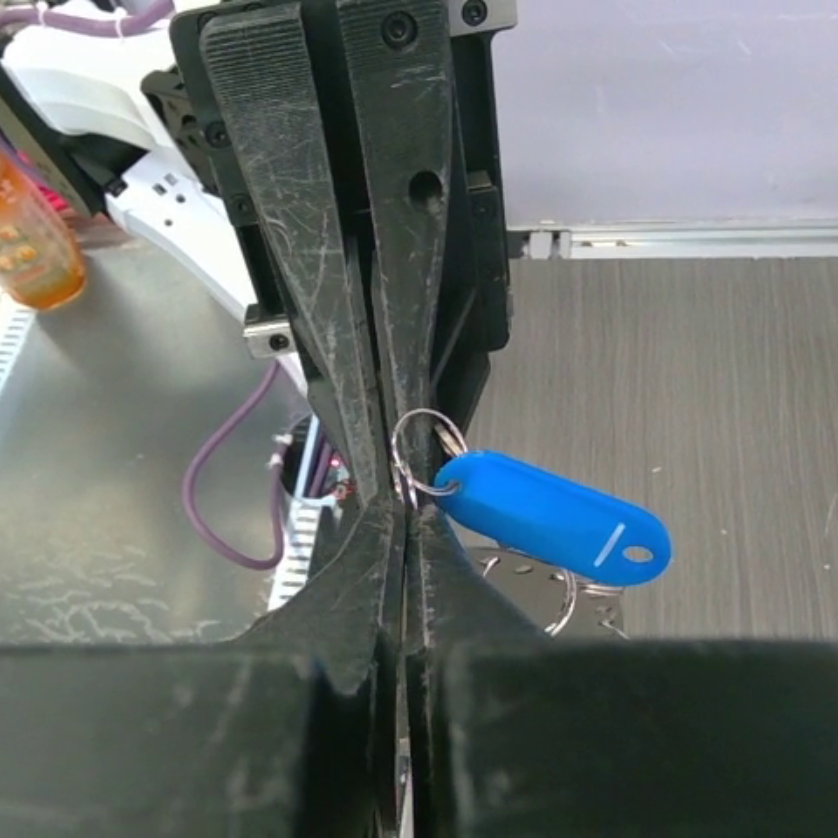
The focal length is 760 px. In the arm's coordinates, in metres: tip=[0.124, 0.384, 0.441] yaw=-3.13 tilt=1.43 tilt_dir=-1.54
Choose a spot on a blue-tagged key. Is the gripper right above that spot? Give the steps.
Blue-tagged key: pixel (582, 531)
Where the gripper would land: (498, 782)
Error right in the picture: about 0.034 m
Error up in the picture: about -0.006 m (as if seen from straight overhead; perspective puts the point's pixel above the landing spot)
Picture right, in the arm's axes = (cos(yaw), sin(yaw)) = (cos(-3.13), sin(-3.13)) = (-1.000, -0.012)
Picture up, in the arm's axes = (-sin(yaw), cos(yaw)) = (0.012, -1.000)
Move = error right * picture right + error up * picture up = 0.034 * (-1.000, -0.012) + (-0.006) * (0.012, -1.000) = (-0.034, 0.006) m
Target = tip + move = (0.124, 0.384) + (-0.034, 0.006) = (0.090, 0.390) m
Distance to move = sqrt((-0.034)^2 + 0.006^2) = 0.035 m
Lined up (within 0.02 m)? 0.035 >= 0.02, so no
